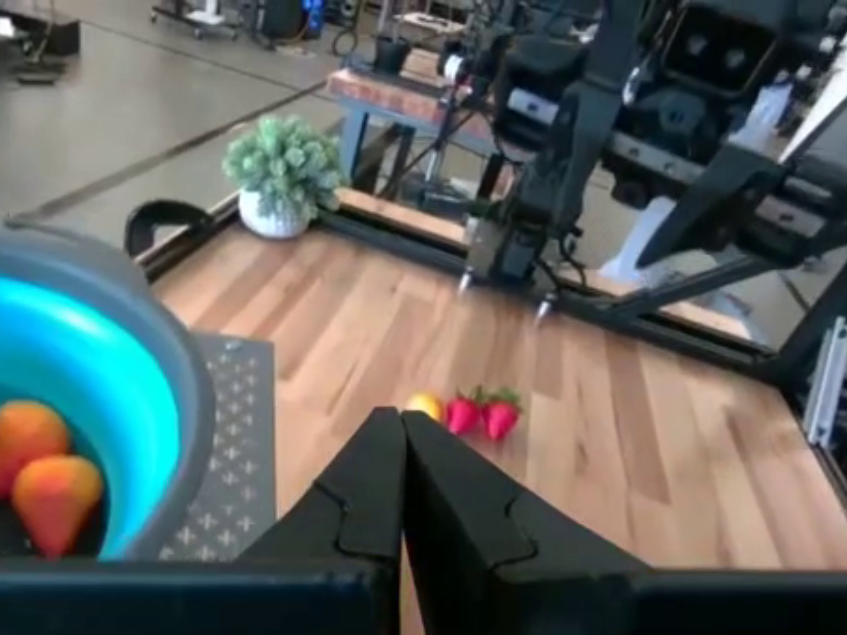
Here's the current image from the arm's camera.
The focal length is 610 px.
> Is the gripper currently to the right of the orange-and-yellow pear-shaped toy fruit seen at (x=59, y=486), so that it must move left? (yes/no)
Yes
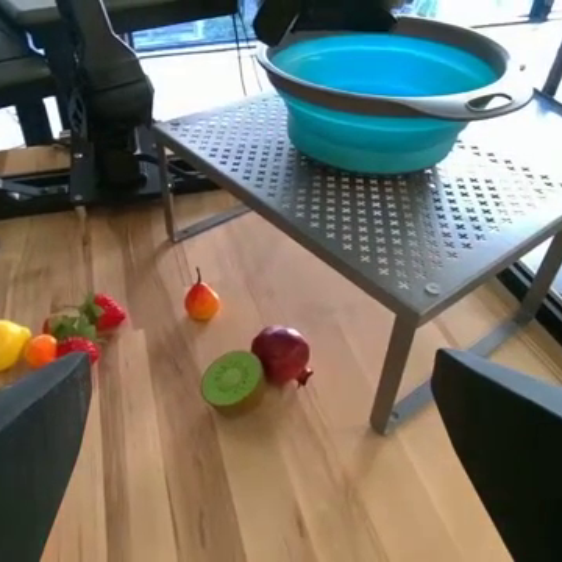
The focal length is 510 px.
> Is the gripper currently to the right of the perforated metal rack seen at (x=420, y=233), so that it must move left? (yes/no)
No
